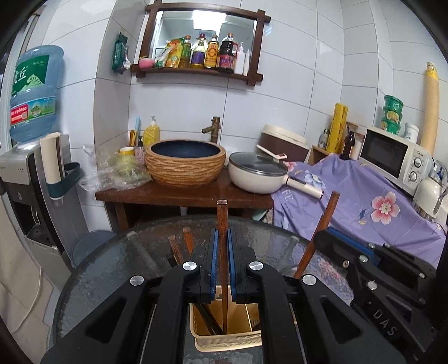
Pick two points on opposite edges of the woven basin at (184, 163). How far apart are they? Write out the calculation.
Real size ≈ 33.9 cm
Edge pixels: (145, 161), (222, 166)
Size in the image = √((222 − 145)² + (166 − 161)²) = 77 px
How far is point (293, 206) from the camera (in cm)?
73.6
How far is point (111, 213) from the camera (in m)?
0.745
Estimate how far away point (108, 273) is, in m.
0.306
